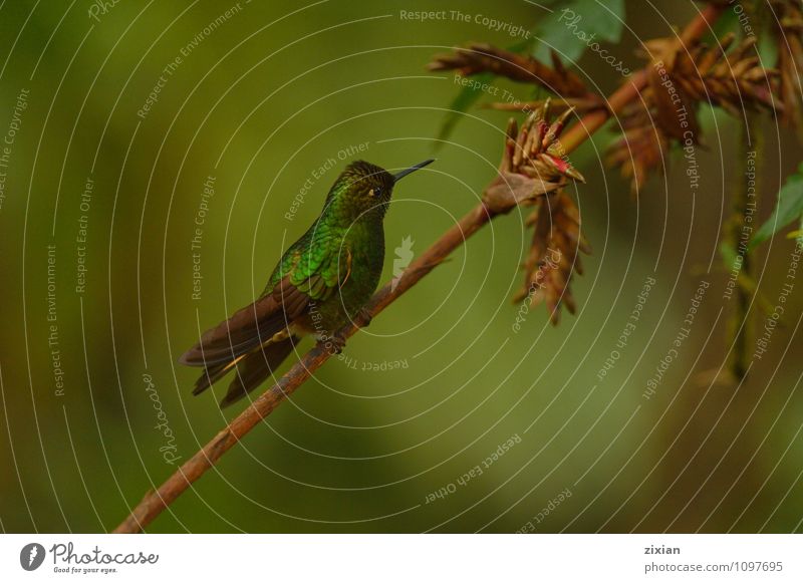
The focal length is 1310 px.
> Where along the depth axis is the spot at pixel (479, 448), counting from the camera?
484 millimetres
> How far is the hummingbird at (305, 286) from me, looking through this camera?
429 millimetres
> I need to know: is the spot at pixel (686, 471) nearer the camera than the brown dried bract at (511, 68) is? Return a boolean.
False
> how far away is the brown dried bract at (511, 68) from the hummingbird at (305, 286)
97 millimetres
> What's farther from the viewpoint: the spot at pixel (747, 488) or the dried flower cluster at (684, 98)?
The spot at pixel (747, 488)
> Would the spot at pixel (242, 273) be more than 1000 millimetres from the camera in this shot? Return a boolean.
False
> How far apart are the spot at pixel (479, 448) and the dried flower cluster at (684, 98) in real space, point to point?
151 millimetres
